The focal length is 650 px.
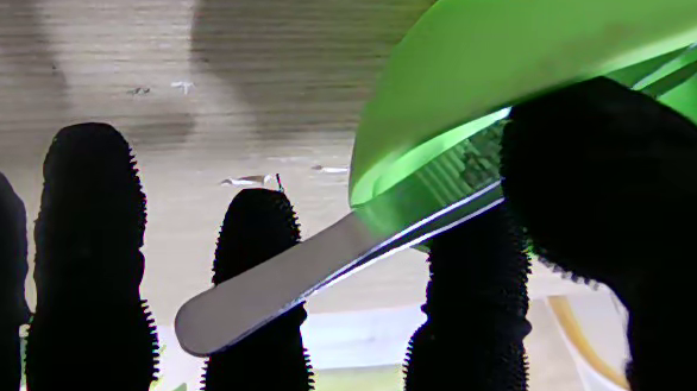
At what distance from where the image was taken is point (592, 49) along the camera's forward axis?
3.37 inches

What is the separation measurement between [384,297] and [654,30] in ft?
1.119

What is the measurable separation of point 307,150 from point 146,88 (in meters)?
0.057

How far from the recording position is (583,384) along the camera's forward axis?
1.587 ft

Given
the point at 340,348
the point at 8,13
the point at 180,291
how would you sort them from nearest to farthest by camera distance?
the point at 8,13, the point at 180,291, the point at 340,348

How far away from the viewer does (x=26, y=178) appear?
17.6cm

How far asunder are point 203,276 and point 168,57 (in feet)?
0.612

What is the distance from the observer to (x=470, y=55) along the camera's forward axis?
98 mm

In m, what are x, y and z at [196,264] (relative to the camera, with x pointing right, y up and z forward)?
(-0.068, -0.031, 0.284)

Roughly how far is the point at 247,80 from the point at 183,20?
27mm

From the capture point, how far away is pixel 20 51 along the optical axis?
0.121m

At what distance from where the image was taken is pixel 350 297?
40.1 centimetres

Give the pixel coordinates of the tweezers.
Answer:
[340, 253]

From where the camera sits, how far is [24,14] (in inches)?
4.36

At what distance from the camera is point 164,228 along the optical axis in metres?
0.233

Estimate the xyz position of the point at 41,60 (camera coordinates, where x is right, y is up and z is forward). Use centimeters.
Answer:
(-6.3, 2.8, 12.5)

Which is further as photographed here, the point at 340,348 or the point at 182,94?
the point at 340,348

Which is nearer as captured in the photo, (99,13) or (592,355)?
(99,13)
